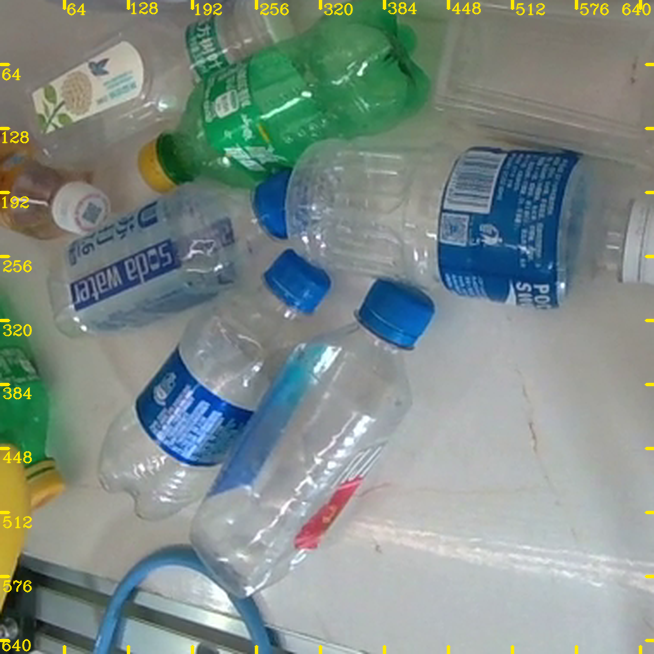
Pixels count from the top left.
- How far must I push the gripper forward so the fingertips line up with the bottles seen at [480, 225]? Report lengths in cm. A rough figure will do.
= 16
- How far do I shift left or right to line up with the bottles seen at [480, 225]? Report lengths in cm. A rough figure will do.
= right by 5
